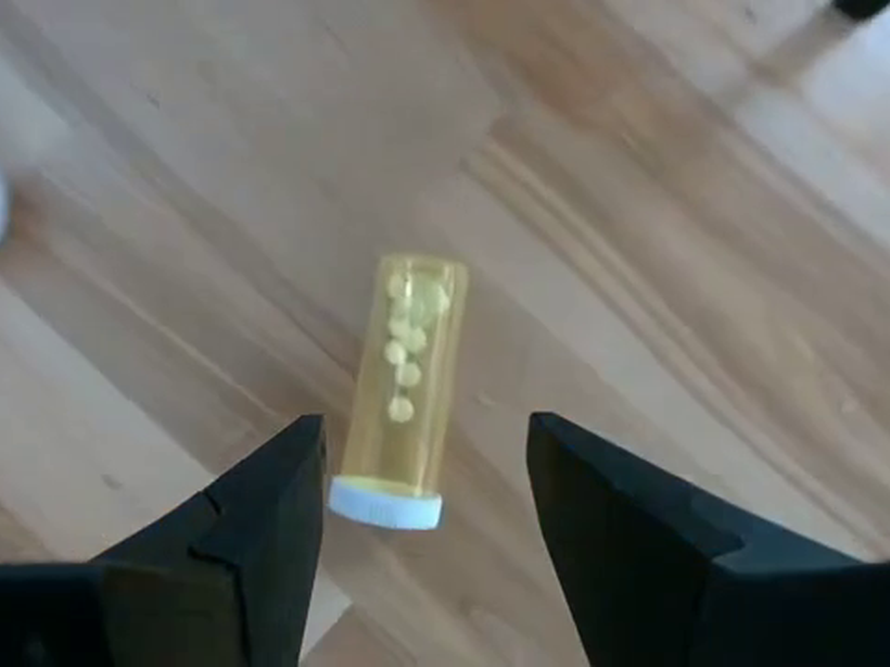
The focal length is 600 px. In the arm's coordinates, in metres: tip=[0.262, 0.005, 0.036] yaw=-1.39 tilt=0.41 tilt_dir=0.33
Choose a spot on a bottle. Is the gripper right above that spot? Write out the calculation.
Bottle: pixel (386, 493)
Spot straight below the gripper: (430, 412)
Offset right in the image ≈ -0.012 m
Offset up in the image ≈ -0.019 m
Image right, in the arm's axes = (cos(yaw), sin(yaw)) = (cos(-1.39), sin(-1.39)) = (0.180, -0.984)
Image up, in the arm's axes = (-sin(yaw), cos(yaw)) = (0.984, 0.180)
Move = offset right · image right + offset up · image up = -0.012 · (0.180, -0.984) + (-0.019) · (0.984, 0.180) = (-0.021, 0.008) m
Goal = tip + move = (0.262, 0.005) + (-0.021, 0.008) = (0.241, 0.013) m
Distance to move = √((-0.021)² + 0.008²) = 0.022 m
Lined up (within 0.02 m)? 0.022 ≥ 0.02, so no
